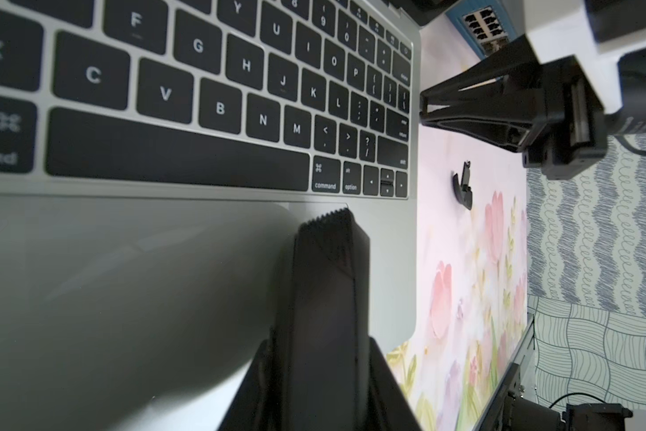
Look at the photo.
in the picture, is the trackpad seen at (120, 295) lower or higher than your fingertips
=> higher
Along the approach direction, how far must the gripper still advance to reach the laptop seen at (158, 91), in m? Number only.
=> 0.034
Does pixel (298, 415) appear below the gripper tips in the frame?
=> yes
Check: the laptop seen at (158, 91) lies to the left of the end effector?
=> yes
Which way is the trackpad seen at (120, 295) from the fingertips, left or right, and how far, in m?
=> left by 0.058
